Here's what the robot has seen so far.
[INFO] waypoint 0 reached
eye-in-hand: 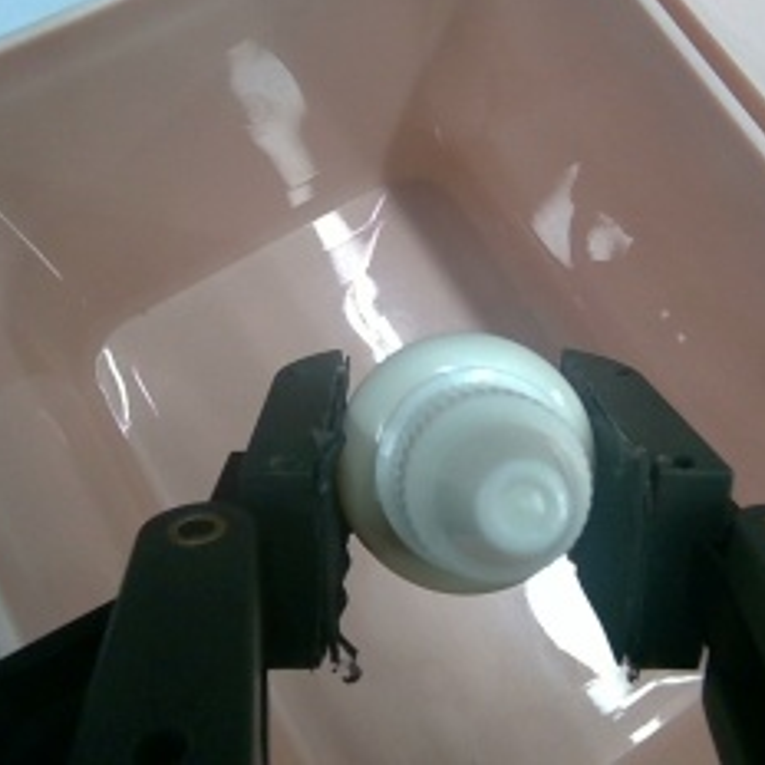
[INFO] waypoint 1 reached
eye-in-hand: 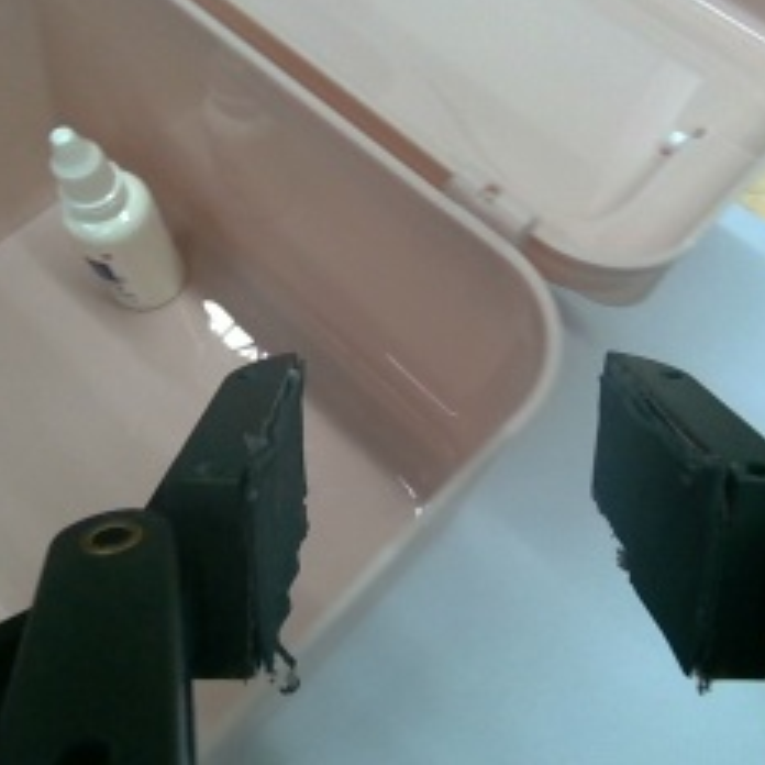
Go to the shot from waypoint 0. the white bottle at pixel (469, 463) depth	7 cm
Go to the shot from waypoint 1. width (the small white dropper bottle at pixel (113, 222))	3 cm
